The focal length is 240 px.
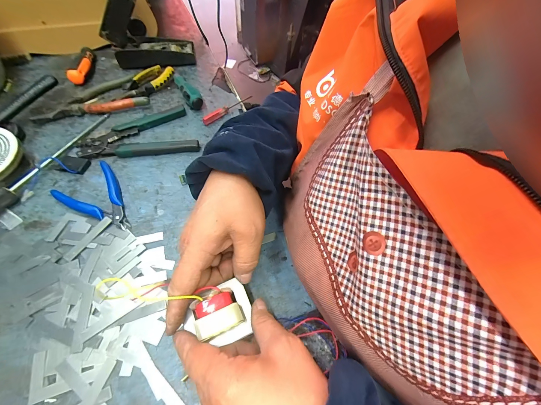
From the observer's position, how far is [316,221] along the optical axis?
0.760 feet

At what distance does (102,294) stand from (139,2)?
574mm

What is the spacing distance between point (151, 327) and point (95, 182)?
236 millimetres

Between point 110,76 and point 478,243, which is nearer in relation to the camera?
point 478,243

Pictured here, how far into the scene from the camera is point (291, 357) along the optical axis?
182 mm

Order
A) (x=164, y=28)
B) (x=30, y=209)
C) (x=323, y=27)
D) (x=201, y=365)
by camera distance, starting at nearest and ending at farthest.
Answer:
(x=201, y=365)
(x=323, y=27)
(x=30, y=209)
(x=164, y=28)

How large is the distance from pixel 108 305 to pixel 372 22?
37.9 cm

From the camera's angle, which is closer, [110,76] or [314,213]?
[314,213]

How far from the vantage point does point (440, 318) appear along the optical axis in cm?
14.6

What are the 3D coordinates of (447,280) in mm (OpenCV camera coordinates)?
(106, 47, 145)

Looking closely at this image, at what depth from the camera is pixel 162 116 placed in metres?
0.44

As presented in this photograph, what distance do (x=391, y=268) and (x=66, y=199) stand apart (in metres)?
0.40

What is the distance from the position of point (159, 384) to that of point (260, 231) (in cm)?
18.4

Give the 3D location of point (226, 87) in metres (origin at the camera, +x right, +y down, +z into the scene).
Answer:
(-0.095, -0.248, 0.526)

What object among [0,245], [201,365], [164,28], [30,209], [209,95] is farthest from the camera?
[164,28]

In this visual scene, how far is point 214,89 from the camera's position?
51.5 centimetres

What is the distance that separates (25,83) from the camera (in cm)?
49.3

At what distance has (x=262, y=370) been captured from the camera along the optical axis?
0.562 feet

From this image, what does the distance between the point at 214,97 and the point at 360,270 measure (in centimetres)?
45.5

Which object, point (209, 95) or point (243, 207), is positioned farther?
point (209, 95)

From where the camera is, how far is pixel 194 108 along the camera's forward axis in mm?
471

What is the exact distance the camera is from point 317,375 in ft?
0.57

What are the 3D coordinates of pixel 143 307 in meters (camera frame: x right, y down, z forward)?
(-0.145, 0.120, 0.279)
